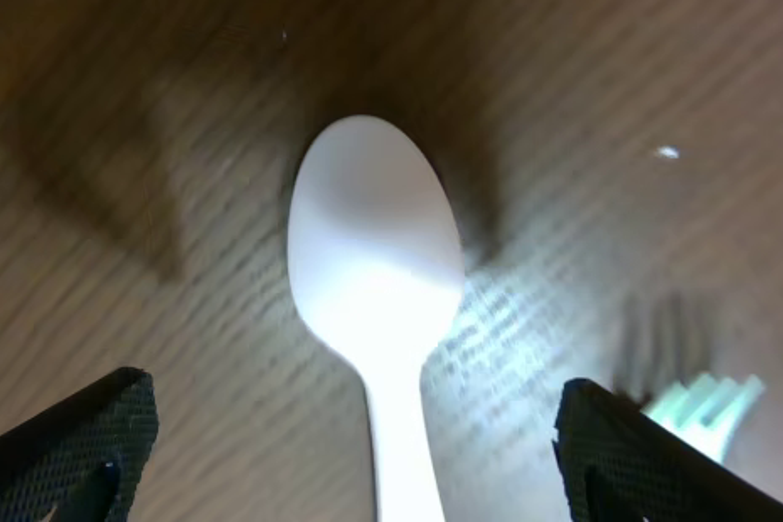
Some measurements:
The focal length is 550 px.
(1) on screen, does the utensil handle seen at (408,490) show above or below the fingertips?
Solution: below
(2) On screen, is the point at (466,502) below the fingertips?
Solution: yes
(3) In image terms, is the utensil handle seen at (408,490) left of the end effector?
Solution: no
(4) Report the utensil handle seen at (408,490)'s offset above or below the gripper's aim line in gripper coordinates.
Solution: down by 4.9 cm
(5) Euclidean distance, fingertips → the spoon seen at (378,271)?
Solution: 2.8 cm
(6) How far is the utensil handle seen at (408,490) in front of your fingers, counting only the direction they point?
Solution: 2.5 cm
